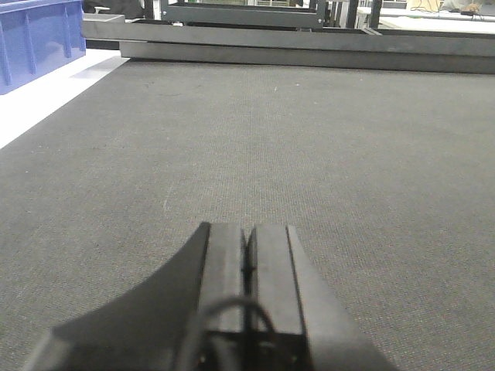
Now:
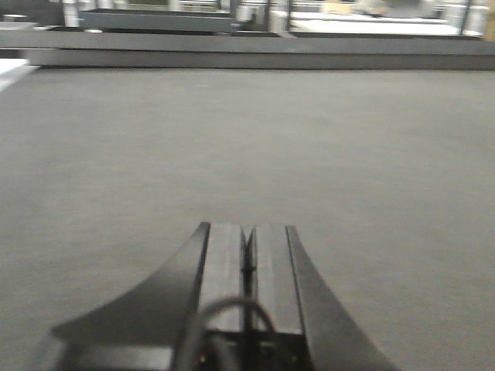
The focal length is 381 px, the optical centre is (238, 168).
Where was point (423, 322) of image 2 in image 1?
out of view
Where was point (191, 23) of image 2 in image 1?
[274, 18]
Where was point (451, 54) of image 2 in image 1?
out of view
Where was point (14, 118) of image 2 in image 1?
[115, 112]
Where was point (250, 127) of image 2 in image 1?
[360, 135]
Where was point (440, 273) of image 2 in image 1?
out of view
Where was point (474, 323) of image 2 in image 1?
out of view
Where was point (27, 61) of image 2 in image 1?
[120, 53]
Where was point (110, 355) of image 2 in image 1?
on the gripper
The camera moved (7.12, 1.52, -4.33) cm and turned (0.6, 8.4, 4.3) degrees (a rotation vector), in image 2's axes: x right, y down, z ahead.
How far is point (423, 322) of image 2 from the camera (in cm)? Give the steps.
In image 1: out of view, so can't triangulate
Estimated depth ≈ 26.7 cm
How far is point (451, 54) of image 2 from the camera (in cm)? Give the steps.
In image 1: out of view, so can't triangulate
Estimated depth ≈ 108.1 cm
